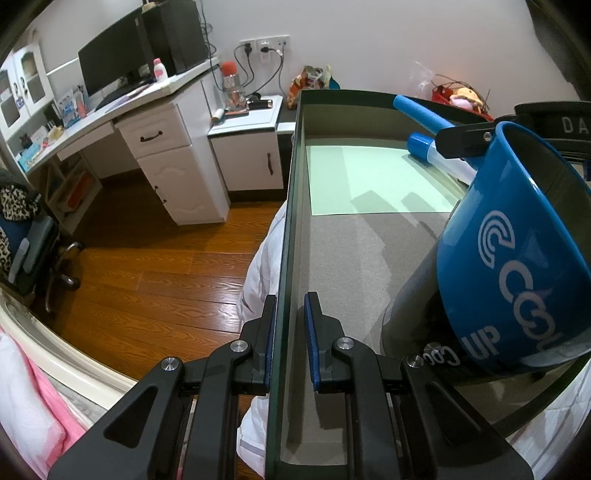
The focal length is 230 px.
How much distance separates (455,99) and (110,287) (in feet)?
6.87

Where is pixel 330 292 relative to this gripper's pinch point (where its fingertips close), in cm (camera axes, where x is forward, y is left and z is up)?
(0.4, -2.5, 0.4)

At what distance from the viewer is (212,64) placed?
79.5 centimetres

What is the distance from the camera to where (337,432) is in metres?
0.09

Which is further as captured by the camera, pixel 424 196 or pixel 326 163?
pixel 326 163

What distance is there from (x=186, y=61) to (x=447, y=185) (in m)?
1.02

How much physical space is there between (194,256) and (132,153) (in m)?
0.57

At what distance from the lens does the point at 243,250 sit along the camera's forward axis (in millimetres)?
1037

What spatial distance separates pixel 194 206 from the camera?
1.04m

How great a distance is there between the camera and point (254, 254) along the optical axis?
102.3 centimetres

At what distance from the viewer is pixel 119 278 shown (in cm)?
99.1

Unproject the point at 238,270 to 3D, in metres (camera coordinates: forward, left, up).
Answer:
(0.980, 0.222, -0.124)

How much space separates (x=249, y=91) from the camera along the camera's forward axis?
3.379 ft

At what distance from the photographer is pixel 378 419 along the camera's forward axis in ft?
0.14

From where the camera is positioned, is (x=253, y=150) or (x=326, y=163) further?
(x=253, y=150)

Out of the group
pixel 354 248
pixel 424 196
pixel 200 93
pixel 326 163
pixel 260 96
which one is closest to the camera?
pixel 354 248

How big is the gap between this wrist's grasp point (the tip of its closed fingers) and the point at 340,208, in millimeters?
84

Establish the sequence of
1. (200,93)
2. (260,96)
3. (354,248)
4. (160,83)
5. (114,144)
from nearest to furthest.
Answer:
(354,248) → (160,83) → (200,93) → (260,96) → (114,144)

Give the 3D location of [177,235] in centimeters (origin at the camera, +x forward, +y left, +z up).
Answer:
(112.3, 60.4, 3.7)

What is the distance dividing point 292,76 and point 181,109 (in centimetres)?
63.1

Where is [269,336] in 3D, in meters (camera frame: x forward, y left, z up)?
(0.081, 0.008, -0.035)

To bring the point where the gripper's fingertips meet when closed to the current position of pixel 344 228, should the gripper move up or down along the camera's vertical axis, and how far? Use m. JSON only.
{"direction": "up", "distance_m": 0.045}

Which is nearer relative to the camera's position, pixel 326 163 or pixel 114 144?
pixel 326 163

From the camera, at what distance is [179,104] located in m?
0.63

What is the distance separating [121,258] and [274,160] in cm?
103.0

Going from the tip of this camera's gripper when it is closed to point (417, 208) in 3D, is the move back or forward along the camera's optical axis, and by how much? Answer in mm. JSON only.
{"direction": "forward", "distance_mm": 35}

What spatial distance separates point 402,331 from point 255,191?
3.706ft
